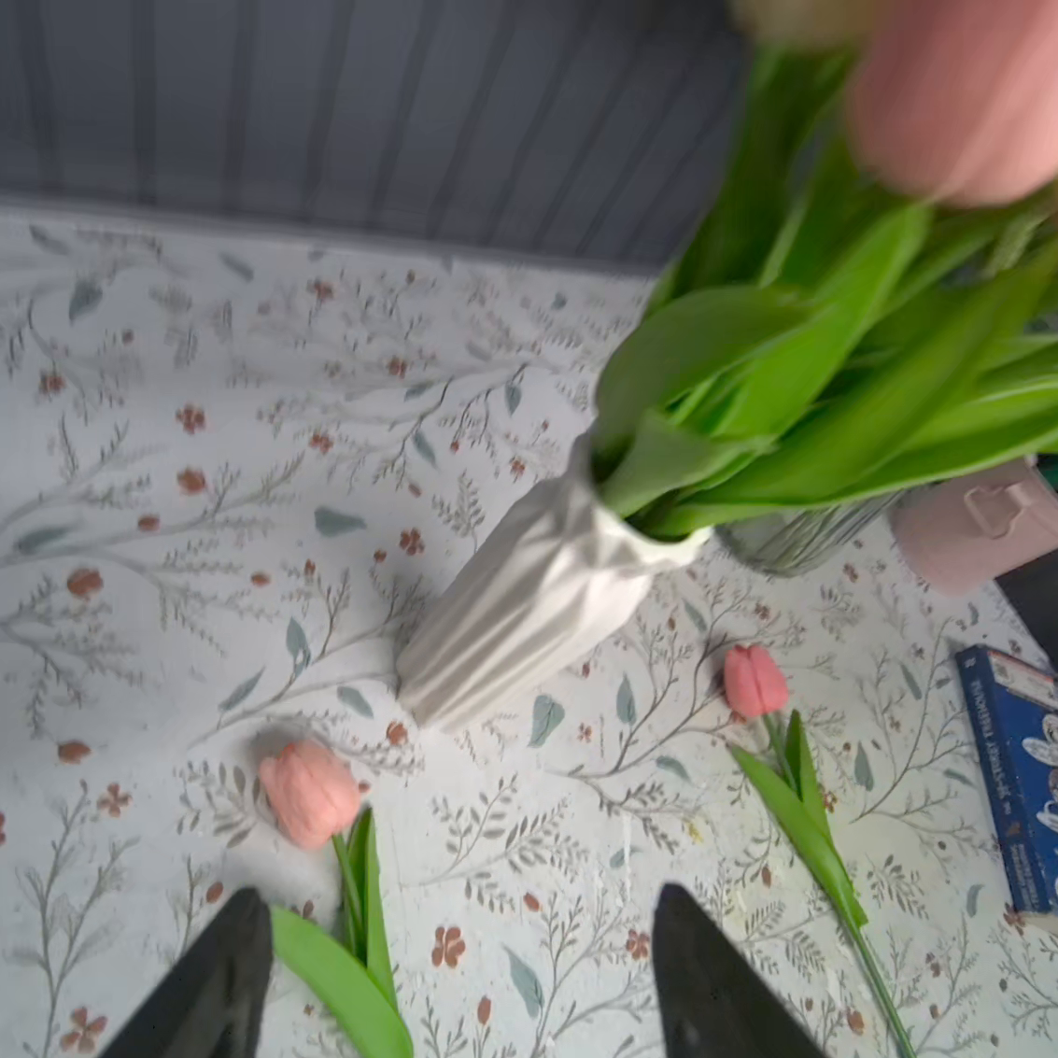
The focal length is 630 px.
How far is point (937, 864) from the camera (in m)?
0.422
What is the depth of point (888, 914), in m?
0.389
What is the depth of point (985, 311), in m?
0.127
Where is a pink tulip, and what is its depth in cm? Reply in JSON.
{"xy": [309, 783], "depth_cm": 26.3}
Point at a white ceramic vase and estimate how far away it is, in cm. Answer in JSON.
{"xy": [558, 577], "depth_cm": 20.8}
